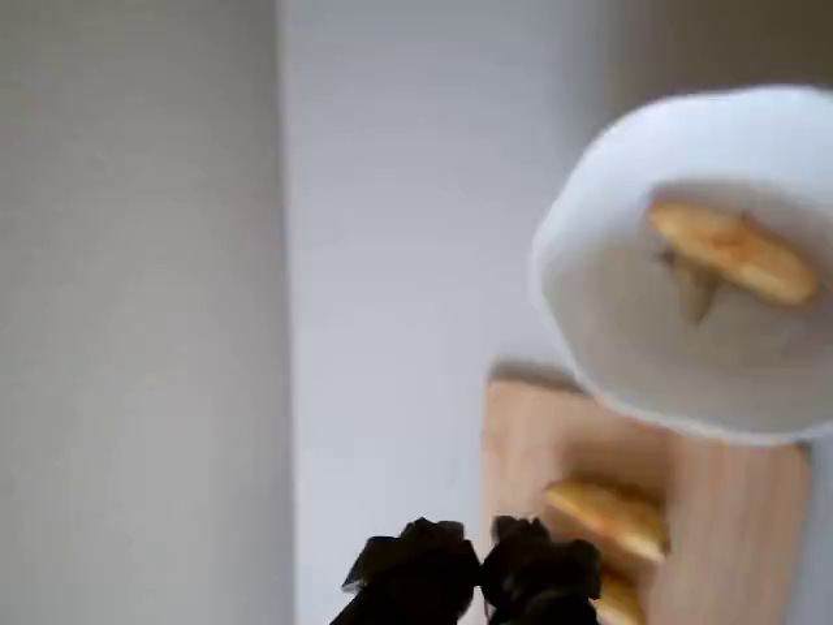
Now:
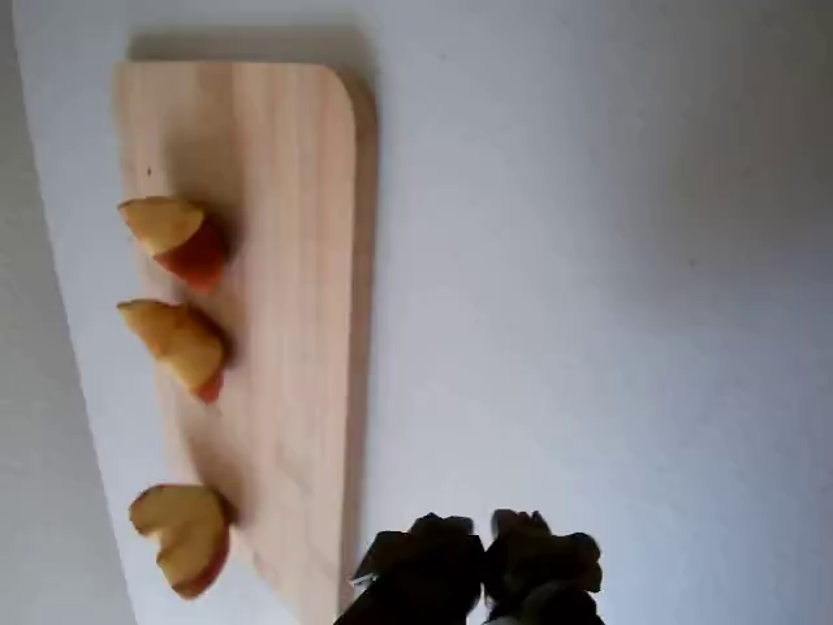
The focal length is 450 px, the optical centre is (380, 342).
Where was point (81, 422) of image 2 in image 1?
[293, 574]
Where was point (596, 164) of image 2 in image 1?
out of view
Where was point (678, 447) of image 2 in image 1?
out of view
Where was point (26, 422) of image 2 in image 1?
[255, 579]
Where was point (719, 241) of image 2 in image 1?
out of view
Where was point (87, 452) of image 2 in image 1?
[294, 604]
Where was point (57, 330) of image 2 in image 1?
[290, 489]
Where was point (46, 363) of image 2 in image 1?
[277, 521]
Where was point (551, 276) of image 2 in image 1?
out of view
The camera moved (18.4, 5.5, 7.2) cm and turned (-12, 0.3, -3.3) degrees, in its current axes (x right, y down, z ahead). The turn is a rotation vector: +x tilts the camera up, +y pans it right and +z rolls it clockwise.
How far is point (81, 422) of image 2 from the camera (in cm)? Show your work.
Same point in image 1: (293, 574)
Lens distortion: small
Corrected for the turn = (293, 574) rotated by (12, -0.3, 3.3) degrees = (288, 460)
Disparity in x = 288 - 81 = 207 px
Pixels from centre = 288 - 380 = -92 px
Depth = (focal length * move right - pixels from centre * move ahead) / disparity = (450 * 18.4 - (-92) * 7.2) / 207 = (8280 - (-662.4)) / 207 = 8942.4 / 207 = 43.2 cm
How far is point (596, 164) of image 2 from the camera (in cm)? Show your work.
Same point in image 1: out of view, so can't triangulate
Depth by eye: about 7.5 cm
